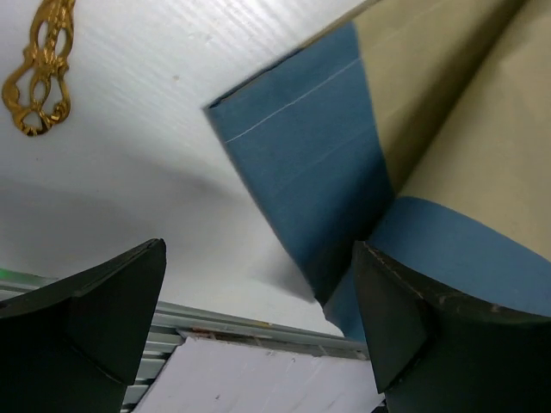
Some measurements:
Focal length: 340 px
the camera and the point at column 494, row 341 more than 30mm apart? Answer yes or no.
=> Yes
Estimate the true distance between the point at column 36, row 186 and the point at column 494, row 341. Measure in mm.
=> That's roughly 198mm.
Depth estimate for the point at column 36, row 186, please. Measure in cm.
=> 17.2cm.
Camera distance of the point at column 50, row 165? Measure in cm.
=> I'd estimate 16.9cm.
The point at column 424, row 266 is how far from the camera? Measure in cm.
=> 20.6cm from the camera.
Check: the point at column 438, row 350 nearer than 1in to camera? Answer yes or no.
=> No
